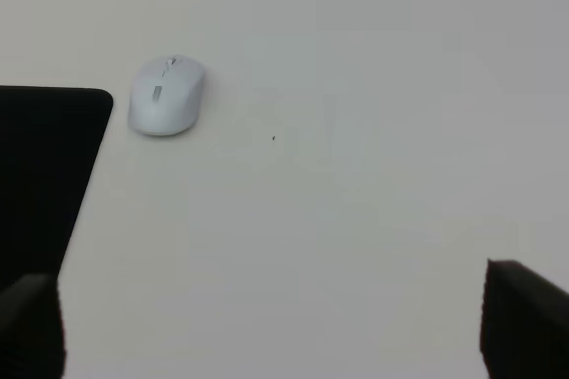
> Give me the depth of the mouse. Use cm. Tell me briefly.
The camera is 47.8 cm from the mouse.
> Do you know how wide the mouse is? Use cm. Tell me briefly.
Just about 5.5 cm.
